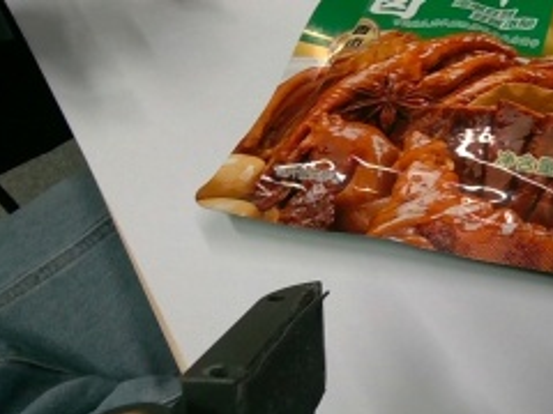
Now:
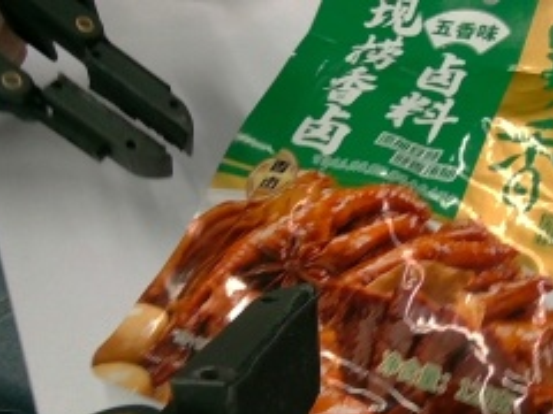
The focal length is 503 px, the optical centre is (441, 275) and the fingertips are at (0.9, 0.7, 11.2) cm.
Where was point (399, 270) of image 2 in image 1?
[499, 89]
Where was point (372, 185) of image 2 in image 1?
[456, 33]
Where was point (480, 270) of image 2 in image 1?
out of view
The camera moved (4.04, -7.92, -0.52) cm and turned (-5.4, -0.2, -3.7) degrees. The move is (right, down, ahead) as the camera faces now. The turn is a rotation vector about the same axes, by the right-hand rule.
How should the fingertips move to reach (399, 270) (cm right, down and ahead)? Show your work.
Same point in image 1: (499, 89)
Lens distortion: small
Without the rotation = (499, 89) rotated by (5.4, 0.2, 3.7) degrees = (517, 37)
Shift in y = 37 - 270 = -233 px
Pixels from centre = 37 - 275 = -238 px
Depth = (focal length * move down - pixels from centre * move ahead) / shift = (503 * (-7.92) - (-238) * (-0.52)) / (-233) = (-3983.76 - 123.76) / (-233) = -4107.52 / (-233) = 17.6 cm
Right of the camera = (x - centre x) * depth / focal length = (399 - 441) * 17.6 / 503 = -1.5 cm
Down from the camera = (y - centre y) * depth / focal length = (270 - 275) * 17.6 / 503 = -0.2 cm
From the fingertips = (right, down, depth) - fingertips = (-1.5, -0.2, 17.6) - (0.9, 0.7, 11.2) = (-2.4, -0.9, 6.4) cm
Between the fingers? no
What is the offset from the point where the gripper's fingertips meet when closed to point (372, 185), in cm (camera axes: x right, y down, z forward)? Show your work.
Same point in image 1: (456, 33)
Lens distortion: small
Without the rotation = (456, 33) rotated by (5.4, 0.2, 3.7) degrees = (477, -27)
Shift in y = -27 - 185 = -212 px
Pixels from centre = -27 - 275 = -302 px
Depth = (focal length * move down - pixels from centre * move ahead) / shift = (503 * (-7.92) - (-302) * (-0.52)) / (-212) = (-3983.76 - 157.04) / (-212) = -4140.8 / (-212) = 19.5 cm
Right of the camera = (x - centre x) * depth / focal length = (372 - 441) * 19.5 / 503 = -2.7 cm
Down from the camera = (y - centre y) * depth / focal length = (185 - 275) * 19.5 / 503 = -3.5 cm
From the fingertips = (right, down, depth) - fingertips = (-2.7, -3.5, 19.5) - (0.9, 0.7, 11.2) = (-3.6, -4.2, 8.3) cm
Between the fingers? no
